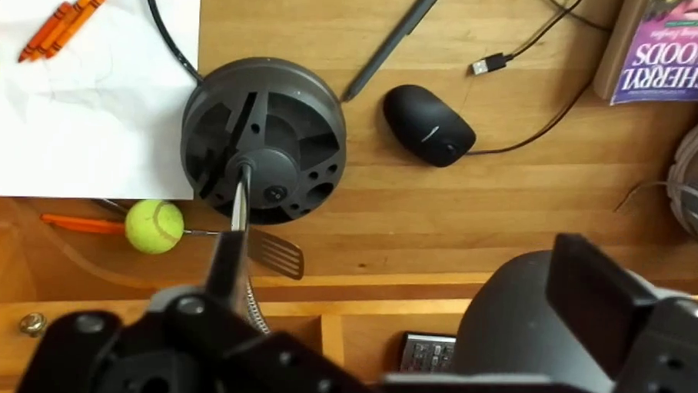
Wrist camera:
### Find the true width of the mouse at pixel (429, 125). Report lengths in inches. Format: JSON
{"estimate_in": 2.3}

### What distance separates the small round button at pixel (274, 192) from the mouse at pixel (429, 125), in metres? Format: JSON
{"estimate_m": 0.171}

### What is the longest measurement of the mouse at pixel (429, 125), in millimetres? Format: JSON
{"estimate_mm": 103}

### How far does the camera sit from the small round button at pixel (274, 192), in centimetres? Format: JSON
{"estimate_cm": 53.2}

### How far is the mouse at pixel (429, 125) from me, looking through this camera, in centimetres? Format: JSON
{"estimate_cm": 56.5}

